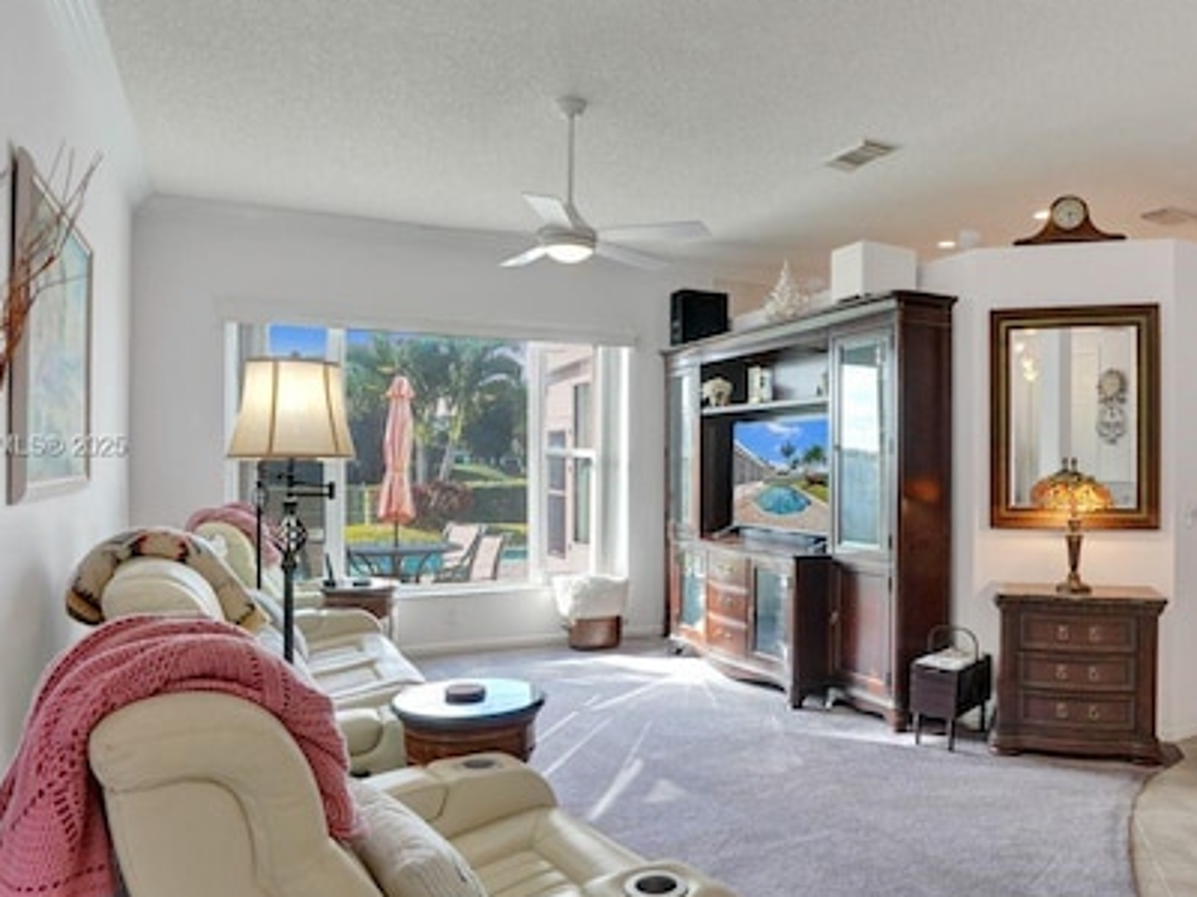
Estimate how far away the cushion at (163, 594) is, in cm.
248.8
